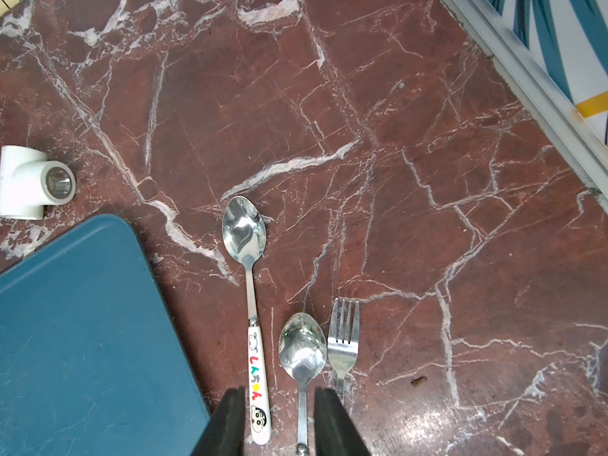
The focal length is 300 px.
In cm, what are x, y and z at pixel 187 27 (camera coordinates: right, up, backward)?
(-12.0, 19.1, -29.7)

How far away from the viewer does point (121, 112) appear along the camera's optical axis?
288mm

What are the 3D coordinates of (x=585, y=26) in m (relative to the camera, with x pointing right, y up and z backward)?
(0.225, 0.150, -0.263)

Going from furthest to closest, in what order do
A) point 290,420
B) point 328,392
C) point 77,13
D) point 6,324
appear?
1. point 77,13
2. point 6,324
3. point 290,420
4. point 328,392

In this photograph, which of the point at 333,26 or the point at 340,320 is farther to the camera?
the point at 333,26

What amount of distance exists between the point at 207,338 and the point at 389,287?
157 mm

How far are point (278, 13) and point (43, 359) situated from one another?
37.4cm

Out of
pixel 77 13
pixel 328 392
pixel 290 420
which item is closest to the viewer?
pixel 328 392

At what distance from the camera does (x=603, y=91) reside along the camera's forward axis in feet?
0.896

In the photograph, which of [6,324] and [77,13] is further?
[77,13]

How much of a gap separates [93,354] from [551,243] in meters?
0.383

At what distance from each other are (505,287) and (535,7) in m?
0.239

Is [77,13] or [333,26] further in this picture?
[77,13]

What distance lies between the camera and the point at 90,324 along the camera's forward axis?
250mm

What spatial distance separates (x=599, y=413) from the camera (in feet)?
0.724

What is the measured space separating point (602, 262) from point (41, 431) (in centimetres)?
46.9

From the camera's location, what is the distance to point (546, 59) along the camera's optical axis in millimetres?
303

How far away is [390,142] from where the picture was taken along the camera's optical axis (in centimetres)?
26.3

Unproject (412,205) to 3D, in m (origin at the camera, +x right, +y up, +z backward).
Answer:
(0.088, 0.017, -0.253)

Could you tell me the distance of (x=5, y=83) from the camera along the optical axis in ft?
1.004

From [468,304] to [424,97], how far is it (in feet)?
0.535

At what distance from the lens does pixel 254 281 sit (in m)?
0.252

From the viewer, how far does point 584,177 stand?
25.0cm
